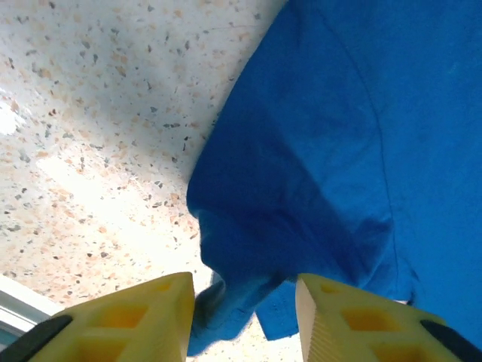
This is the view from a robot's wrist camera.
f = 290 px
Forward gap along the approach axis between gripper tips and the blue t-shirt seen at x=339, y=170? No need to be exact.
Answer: 3 inches
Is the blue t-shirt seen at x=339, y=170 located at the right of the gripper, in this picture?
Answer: yep
